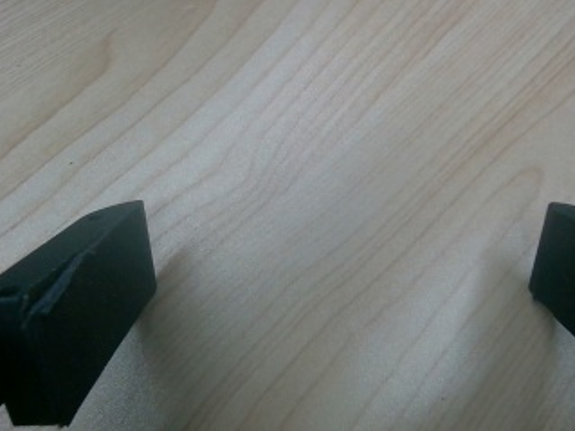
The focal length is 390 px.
How far away from the viewer does the surface at x=390, y=372 sit?
(A) 6 centimeters
(B) 12 centimeters
Answer:
(B) 12 centimeters
Roughly how far is the surface at x=267, y=55 from the surface at x=417, y=119 in the actual scene?
(A) 7 centimeters
(B) 5 centimeters
Answer:
(A) 7 centimeters
What's the spatial distance between the surface at x=489, y=383 and the surface at x=273, y=210?
(A) 2 centimeters
(B) 9 centimeters
(C) 18 centimeters
(D) 5 centimeters
Answer:
(B) 9 centimeters
